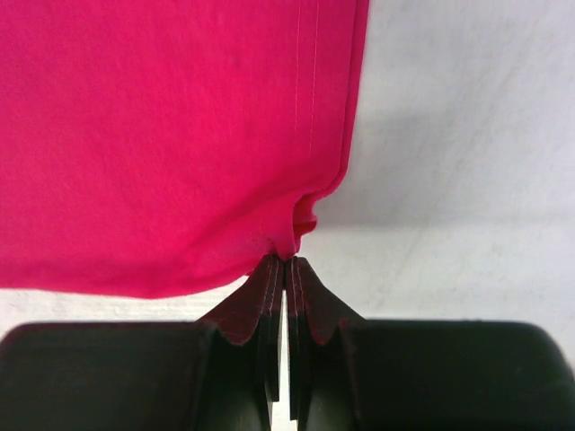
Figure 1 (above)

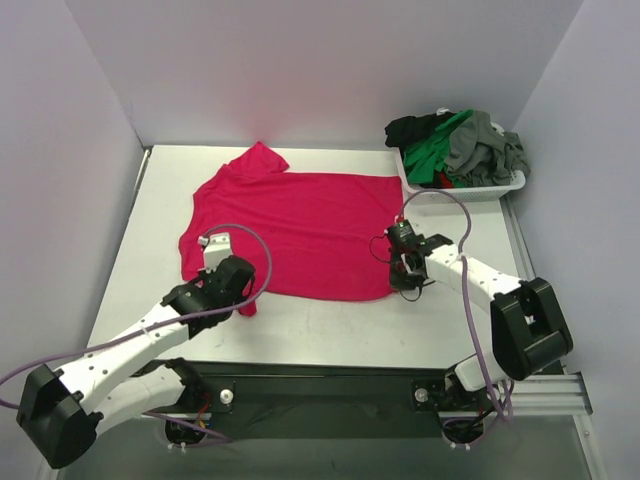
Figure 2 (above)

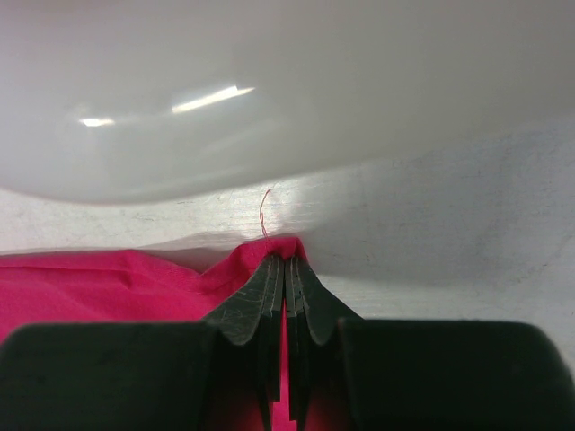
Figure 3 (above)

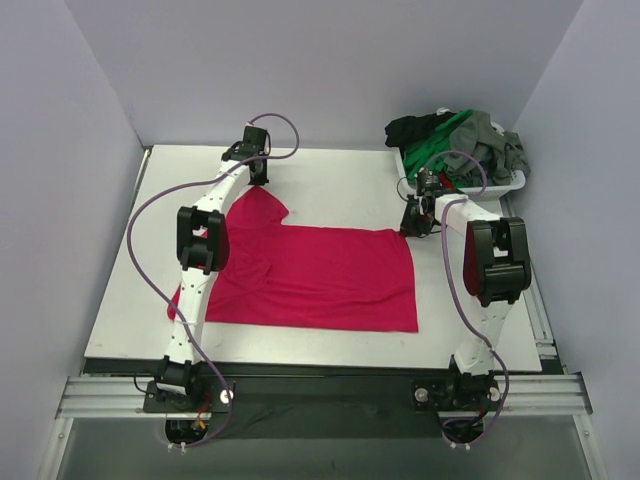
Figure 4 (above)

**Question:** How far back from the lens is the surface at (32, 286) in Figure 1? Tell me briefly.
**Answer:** Close to 19.7 centimetres.

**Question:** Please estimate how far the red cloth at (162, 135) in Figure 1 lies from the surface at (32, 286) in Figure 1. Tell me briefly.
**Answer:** Just about 12.3 centimetres.

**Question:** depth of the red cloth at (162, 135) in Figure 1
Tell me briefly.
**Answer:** About 15.5 centimetres.

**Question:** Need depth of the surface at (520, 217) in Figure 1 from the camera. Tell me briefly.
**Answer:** It's about 16.6 centimetres away.

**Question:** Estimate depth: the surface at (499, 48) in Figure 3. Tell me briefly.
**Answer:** It's 10.3 centimetres away.

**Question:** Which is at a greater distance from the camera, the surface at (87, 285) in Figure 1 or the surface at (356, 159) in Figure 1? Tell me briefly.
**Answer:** I think the surface at (87, 285) in Figure 1.

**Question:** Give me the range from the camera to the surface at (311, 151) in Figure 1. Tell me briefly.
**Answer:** Estimated at 15.6 centimetres.

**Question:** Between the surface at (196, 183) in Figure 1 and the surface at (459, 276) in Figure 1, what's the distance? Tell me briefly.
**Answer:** I get 14.1 centimetres.

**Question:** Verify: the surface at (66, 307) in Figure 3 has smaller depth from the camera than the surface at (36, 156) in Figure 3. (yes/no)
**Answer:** No

